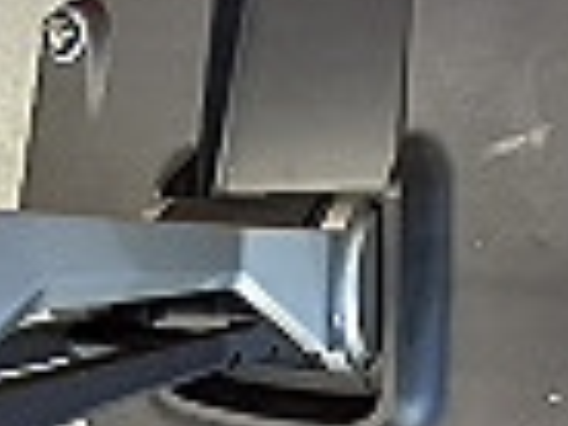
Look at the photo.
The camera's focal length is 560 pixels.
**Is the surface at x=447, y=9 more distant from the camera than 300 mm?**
yes

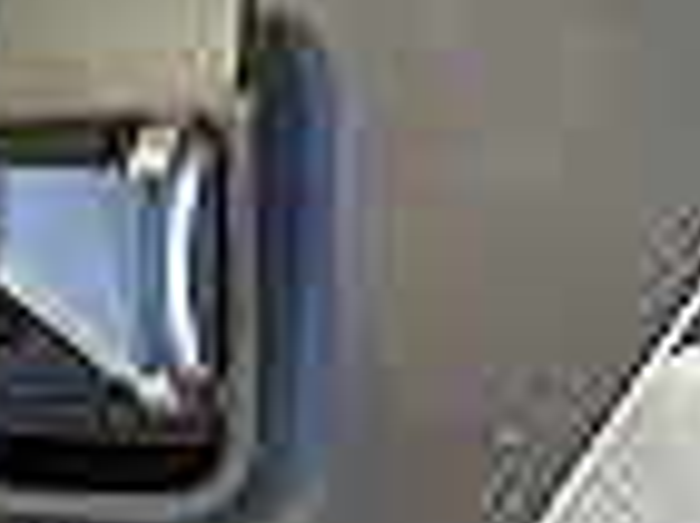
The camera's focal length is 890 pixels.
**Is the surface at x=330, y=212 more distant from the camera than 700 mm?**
no

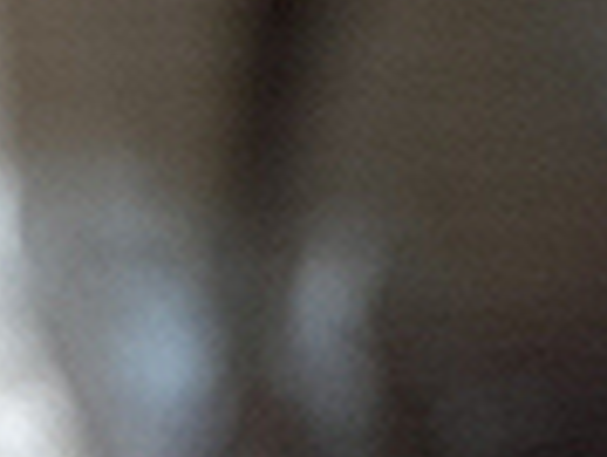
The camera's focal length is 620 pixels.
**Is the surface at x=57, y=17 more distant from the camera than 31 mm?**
yes

